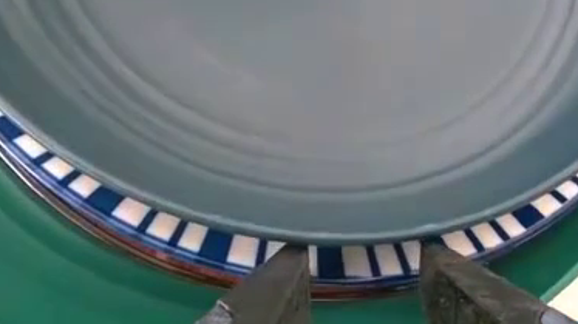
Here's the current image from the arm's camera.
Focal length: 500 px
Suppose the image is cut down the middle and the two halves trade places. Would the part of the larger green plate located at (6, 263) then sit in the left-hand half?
no
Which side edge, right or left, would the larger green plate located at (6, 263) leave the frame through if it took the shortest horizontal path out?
left
